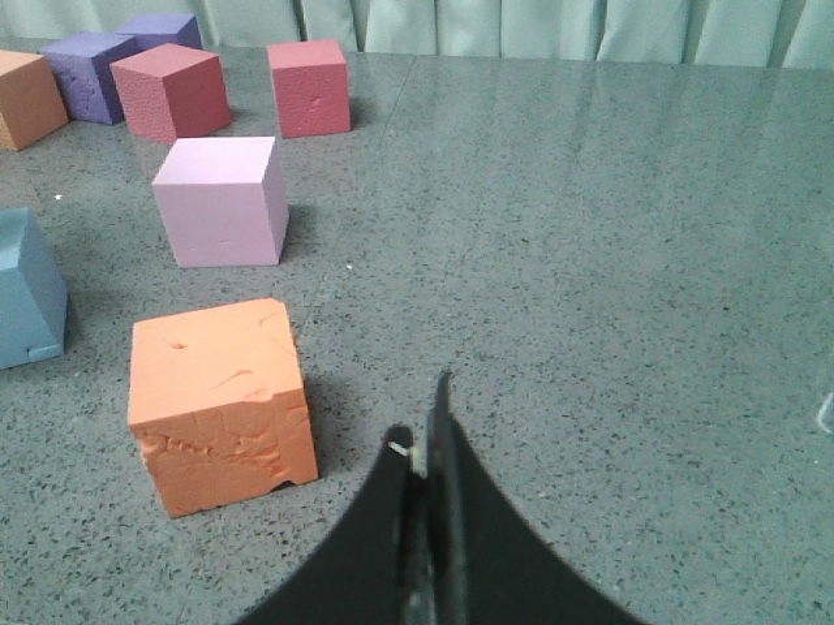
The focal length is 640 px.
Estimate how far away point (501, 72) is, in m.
0.67
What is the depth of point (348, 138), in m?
0.55
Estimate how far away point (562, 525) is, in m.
0.26
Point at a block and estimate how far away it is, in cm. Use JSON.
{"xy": [218, 417], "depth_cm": 24.1}
